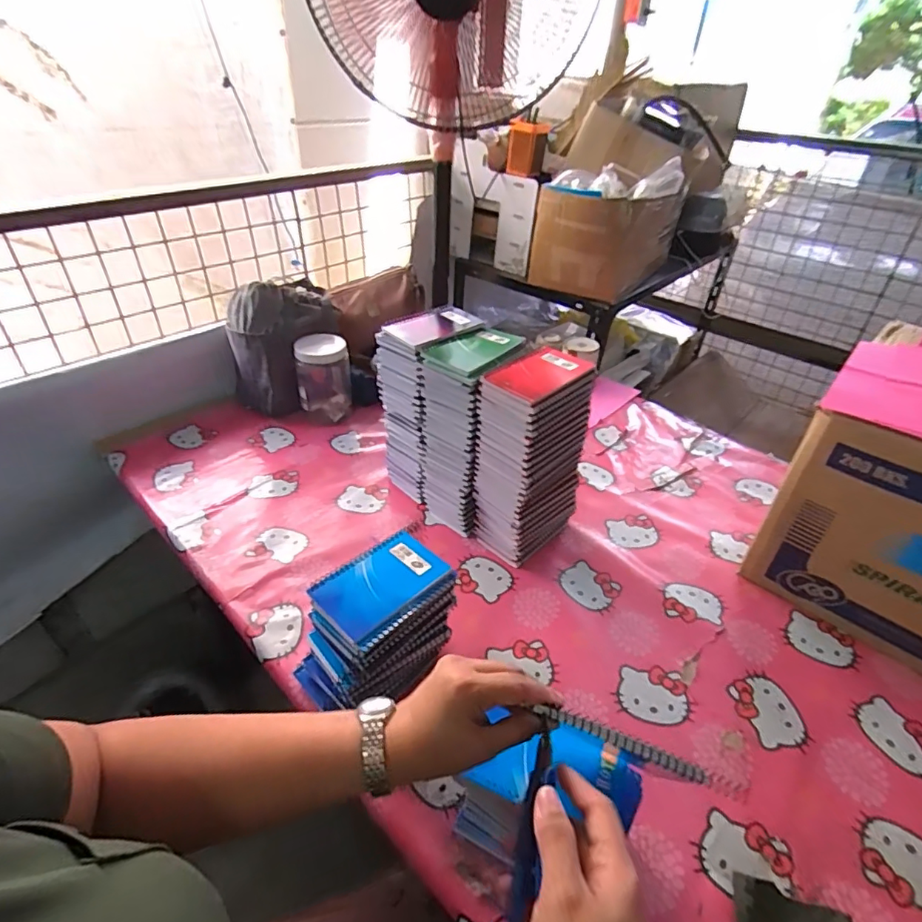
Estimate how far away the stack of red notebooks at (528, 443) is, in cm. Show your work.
Opposite edges: (546, 347), (513, 566)
Real size ≈ 31.1 cm
Size in pixels = √((546 - 513)² + (566 - 347)²) = 221 px
Focal length ≈ 520 px
Depth = focal length · real size / size in pixels = 520 · 31.1 / 221 = 73.2 cm
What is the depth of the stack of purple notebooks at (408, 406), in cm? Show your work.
Opposite edges: (457, 308), (394, 486)
Real size ≈ 30.7 cm
Size in pixels = √((457 - 394)² + (486 - 308)²) = 189 px
Depth = focal length · real size / size in pixels = 520 · 30.7 / 189 = 84.5 cm
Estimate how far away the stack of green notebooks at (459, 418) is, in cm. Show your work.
Opposite edges: (490, 329), (435, 522)
Real size ≈ 30.5 cm
Size in pixels = √((490 - 435)² + (522 - 329)²) = 201 px
Depth = focal length · real size / size in pixels = 520 · 30.5 / 201 = 78.9 cm
